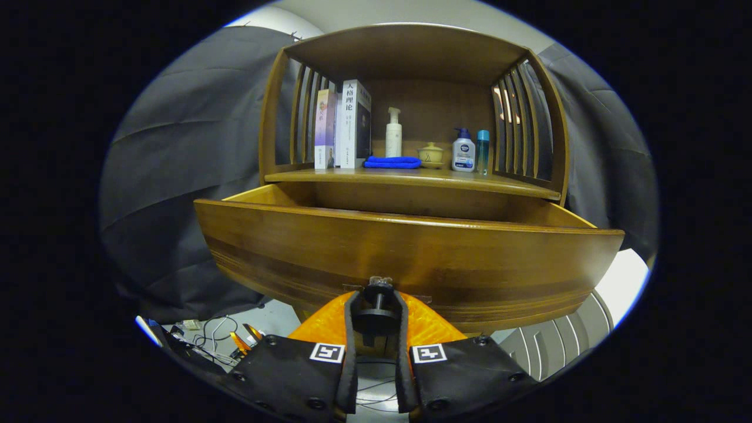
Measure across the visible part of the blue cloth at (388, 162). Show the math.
Physical size ≈ 13.3 cm
Opposite edges: (364, 162), (420, 163)
Size in the image = √((420 − 364)² + (163 − 162)²) = 56 px
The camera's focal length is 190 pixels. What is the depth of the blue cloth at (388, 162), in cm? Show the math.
Depth = focal length × physical size / size in the image = 190 × 13.3 / 56 = 45.1 cm
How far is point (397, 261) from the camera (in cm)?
13.4
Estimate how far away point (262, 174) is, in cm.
30.9
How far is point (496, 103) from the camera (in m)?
0.406
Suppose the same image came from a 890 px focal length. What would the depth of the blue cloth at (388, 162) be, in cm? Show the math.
Depth = focal length × physical size / size in the image = 890 × 13.3 / 56 = 211.4 cm
